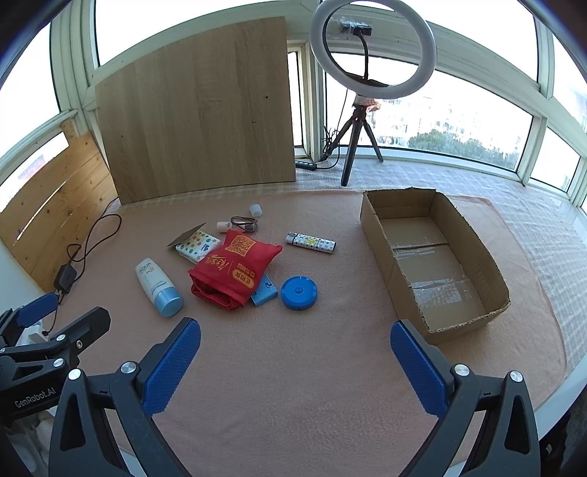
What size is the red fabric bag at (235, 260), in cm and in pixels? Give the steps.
Real size ≈ 10.9 cm
Opposite edges: (209, 301), (250, 237)
Size in the image = √((250 − 209)² + (301 − 237)²) = 76 px
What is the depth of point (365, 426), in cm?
19.2
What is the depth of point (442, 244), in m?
0.354
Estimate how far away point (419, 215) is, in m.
0.404
